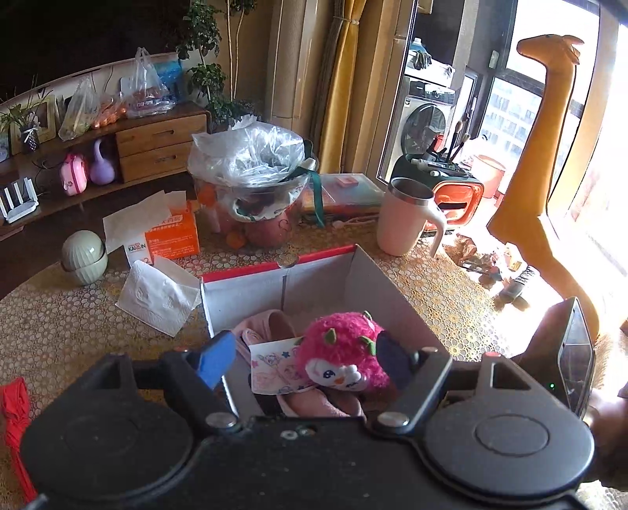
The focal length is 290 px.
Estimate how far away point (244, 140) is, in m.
0.36
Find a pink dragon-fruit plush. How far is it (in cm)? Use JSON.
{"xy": [336, 351], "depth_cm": 24.2}
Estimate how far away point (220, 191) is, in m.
0.44
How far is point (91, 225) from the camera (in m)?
1.21
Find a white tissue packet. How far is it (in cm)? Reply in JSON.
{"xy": [151, 296], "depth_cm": 38.3}
